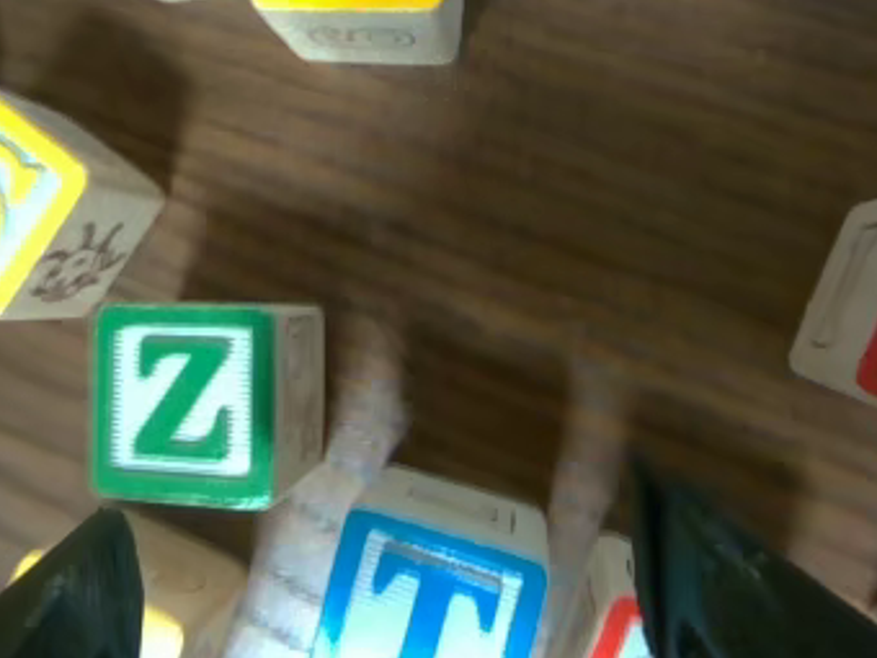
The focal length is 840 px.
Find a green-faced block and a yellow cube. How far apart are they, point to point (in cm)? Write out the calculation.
Green-faced block: at (207, 370), depth ≈ 12.6 cm
Yellow cube: at (19, 210), depth ≈ 13.4 cm
Gap in the image plane ≈ 4.0 cm
Depth gap = 13.4 - 12.6 = 0.8 cm
Straight-line distance = sqrt(gap in the image plane^2 + depth gap^2) = sqrt(4.0^2 + 0.8^2) = 4.1 cm
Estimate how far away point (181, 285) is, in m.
0.160
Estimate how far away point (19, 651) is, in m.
0.067
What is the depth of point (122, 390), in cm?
12.9
